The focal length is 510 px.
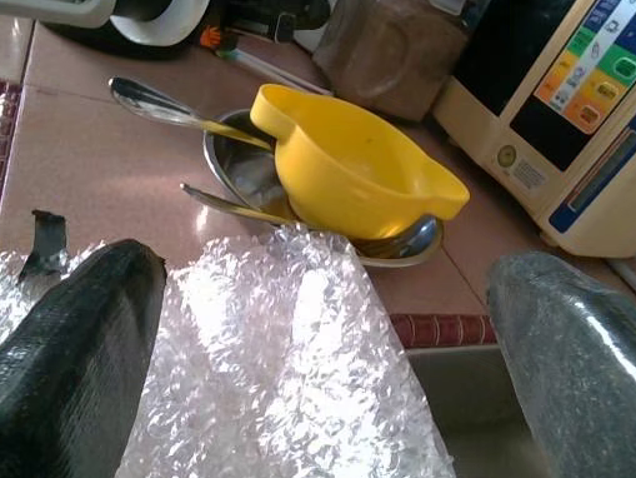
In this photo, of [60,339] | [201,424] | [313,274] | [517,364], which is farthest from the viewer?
[313,274]

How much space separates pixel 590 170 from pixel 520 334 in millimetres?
346

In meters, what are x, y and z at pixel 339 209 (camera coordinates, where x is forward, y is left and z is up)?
(0.276, -0.011, 0.016)

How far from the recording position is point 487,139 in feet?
1.514

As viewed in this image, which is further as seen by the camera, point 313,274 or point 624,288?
point 624,288

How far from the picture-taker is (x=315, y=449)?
0.537 feet

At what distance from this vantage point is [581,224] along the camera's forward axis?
388 millimetres

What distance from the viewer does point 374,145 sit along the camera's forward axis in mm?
351

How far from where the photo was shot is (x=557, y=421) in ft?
0.249

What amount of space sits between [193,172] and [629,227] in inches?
13.37

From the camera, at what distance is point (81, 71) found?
36.3 cm

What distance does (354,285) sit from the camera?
22.9cm

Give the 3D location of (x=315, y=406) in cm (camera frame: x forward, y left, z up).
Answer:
(17.8, 0.1, -6.0)

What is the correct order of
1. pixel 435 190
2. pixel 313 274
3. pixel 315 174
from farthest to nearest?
pixel 435 190 → pixel 315 174 → pixel 313 274

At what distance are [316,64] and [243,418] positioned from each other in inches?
17.95

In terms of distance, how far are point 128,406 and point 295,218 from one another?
0.224 metres

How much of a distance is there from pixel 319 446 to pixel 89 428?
11.5cm

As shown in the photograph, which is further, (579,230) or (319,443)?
(579,230)

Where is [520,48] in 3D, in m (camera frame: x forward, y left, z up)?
(0.440, -0.175, 0.165)

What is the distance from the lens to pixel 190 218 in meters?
0.278

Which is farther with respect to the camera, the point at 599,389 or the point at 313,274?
the point at 313,274

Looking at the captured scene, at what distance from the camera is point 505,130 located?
0.445m
